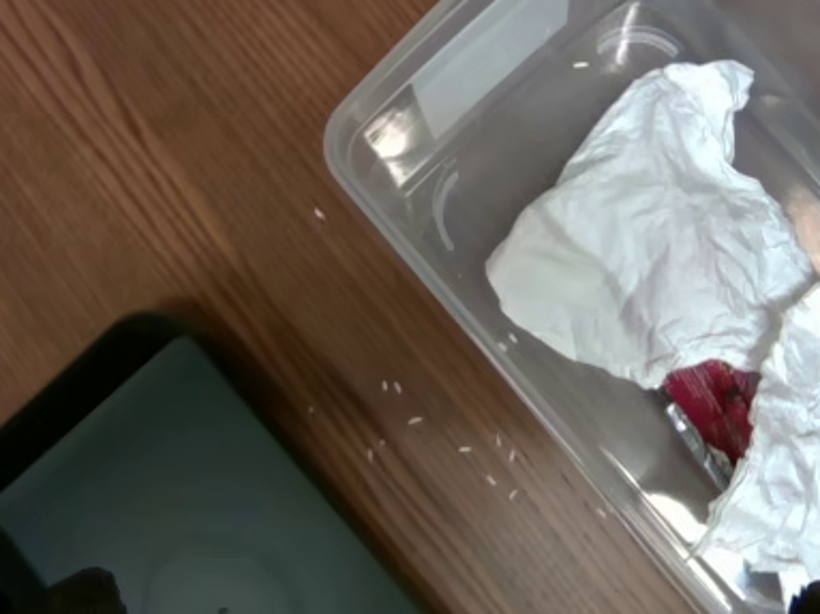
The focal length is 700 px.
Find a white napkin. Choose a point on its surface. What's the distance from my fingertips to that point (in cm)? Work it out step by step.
Where the fingertips would meet: pixel (455, 610), depth ≈ 9.5 cm
White napkin: pixel (651, 272), depth ≈ 30.5 cm
Ahead = object depth - fingertip depth = 30.5 - 9.5 = 21.0 cm
Right of the fingertips ≈ 8.4 cm
Down from the fingertips ≈ -7.4 cm
Total distance = sqrt(ahead^2 + right^2 + down^2) = sqrt(21.0^2 + 8.4^2 + (-7.4)^2) = 23.8 cm
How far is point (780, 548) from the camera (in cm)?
28.7
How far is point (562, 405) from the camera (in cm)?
34.4
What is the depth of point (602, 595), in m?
0.343
